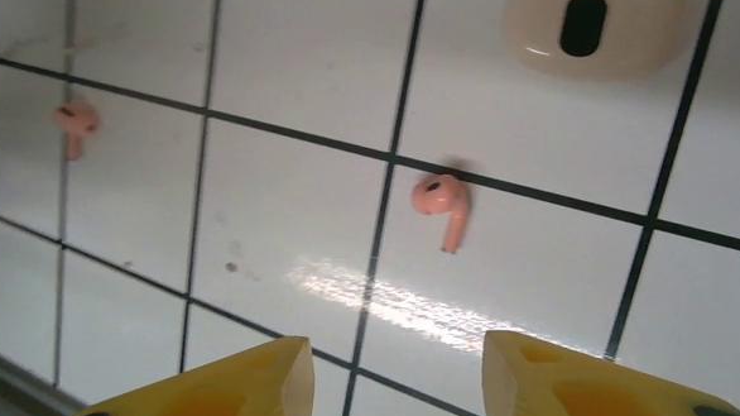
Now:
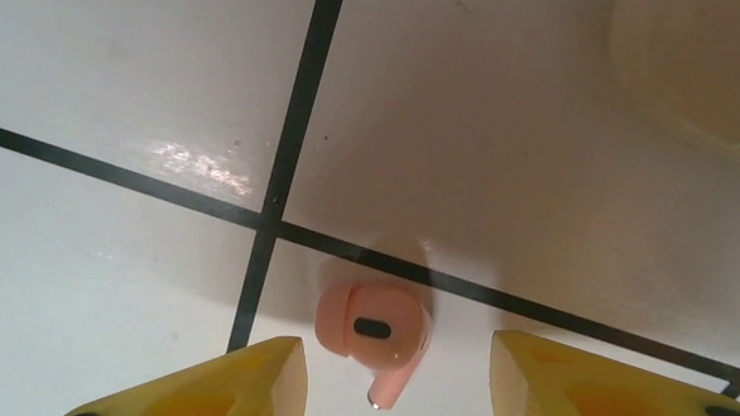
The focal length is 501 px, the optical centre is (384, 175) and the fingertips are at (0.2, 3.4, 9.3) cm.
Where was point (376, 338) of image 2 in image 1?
[435, 189]
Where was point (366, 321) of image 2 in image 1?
[431, 185]
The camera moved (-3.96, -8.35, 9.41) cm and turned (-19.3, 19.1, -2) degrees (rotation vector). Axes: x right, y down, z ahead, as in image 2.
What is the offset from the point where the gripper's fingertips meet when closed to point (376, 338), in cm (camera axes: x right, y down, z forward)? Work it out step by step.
In image 1: (435, 189)
Lens distortion: small
With the camera's turn undone = (435, 189) rotated by (19.3, -19.1, 2) degrees = (265, 11)
Parallax in y = 11 - 338 = -327 px
Pixels from centre = 11 - 175 = -164 px
Depth = (focal length · move down - pixels from centre · move ahead) / parallax = (501 · (-8.35) - (-164) · 9.41) / (-327) = (-4183.35 - (-1543.24)) / (-327) = -2640.11 / (-327) = 8.1 cm
Right of the camera = (x - centre x) · depth / focal length = (376 - 384) · 8.1 / 501 = -0.1 cm
Down from the camera = (y - centre y) · depth / focal length = (338 - 175) · 8.1 / 501 = 2.6 cm
From the fingertips = (right, down, depth) - fingertips = (-0.1, 2.6, 8.1) - (0.2, 3.4, 9.3) = (-0.3, -0.8, -1.2) cm
Between the fingers? maybe
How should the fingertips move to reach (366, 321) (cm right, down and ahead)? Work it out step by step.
In image 1: (431, 185)
Lens distortion: small
With the camera's turn undone = (431, 185) rotated by (19.3, -19.1, 2) degrees = (261, 6)
Parallax in y = 6 - 321 = -315 px
Pixels from centre = 6 - 175 = -169 px
Depth = (focal length · move down - pixels from centre · move ahead) / parallax = (501 · (-8.35) - (-169) · 9.41) / (-315) = (-4183.35 - (-1590.29)) / (-315) = -2593.06 / (-315) = 8.2 cm
Right of the camera = (x - centre x) · depth / focal length = (366 - 384) · 8.2 / 501 = -0.3 cm
Down from the camera = (y - centre y) · depth / focal length = (321 - 175) · 8.2 / 501 = 2.4 cm
From the fingertips = (right, down, depth) - fingertips = (-0.3, 2.4, 8.2) - (0.2, 3.4, 9.3) = (-0.5, -1.0, -1.1) cm
Between the fingers? maybe
